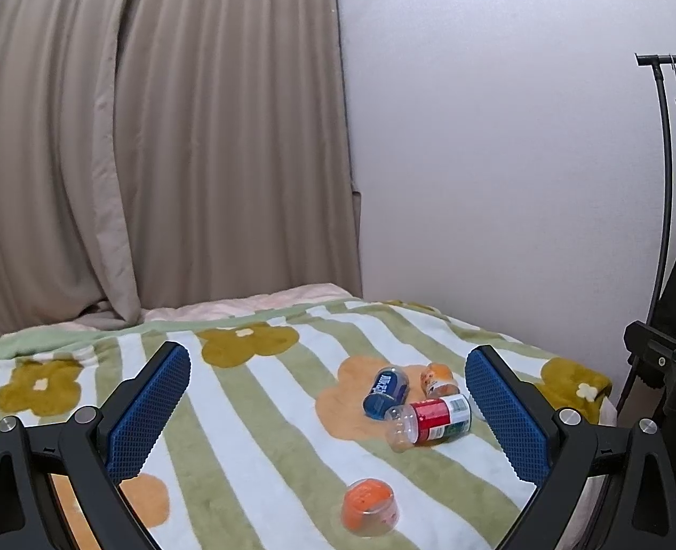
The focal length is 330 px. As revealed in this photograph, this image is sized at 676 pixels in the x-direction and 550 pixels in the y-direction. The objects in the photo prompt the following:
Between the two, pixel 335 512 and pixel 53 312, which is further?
pixel 53 312

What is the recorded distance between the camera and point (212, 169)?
105.0cm

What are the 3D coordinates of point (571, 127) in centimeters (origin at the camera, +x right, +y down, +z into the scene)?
(58.1, -35.1, 60.2)

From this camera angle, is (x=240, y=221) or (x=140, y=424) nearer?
(x=140, y=424)

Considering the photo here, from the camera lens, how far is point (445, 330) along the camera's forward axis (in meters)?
0.781

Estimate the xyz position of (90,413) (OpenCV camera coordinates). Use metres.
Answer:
(-0.065, 0.038, 0.063)

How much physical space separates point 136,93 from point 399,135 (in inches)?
37.12

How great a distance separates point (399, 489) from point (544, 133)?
839 mm

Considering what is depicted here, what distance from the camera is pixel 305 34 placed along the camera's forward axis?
1.134m

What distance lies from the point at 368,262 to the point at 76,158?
3.744ft

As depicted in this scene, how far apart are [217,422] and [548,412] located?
52.9 centimetres

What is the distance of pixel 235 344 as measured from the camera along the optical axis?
0.708m

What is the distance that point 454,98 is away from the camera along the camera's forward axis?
0.866 metres

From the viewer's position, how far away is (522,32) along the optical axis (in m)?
0.611

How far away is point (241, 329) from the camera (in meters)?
0.781

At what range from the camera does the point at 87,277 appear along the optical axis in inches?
31.46

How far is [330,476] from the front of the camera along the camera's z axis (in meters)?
0.378

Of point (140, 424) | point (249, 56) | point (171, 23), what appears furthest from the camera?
point (249, 56)

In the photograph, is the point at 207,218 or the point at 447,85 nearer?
the point at 447,85

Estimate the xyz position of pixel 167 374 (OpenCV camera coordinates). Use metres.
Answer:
(-0.053, 0.032, 0.090)

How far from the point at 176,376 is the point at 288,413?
46.7 cm

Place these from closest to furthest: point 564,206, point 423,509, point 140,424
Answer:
point 140,424
point 423,509
point 564,206

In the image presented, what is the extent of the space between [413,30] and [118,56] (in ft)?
3.409
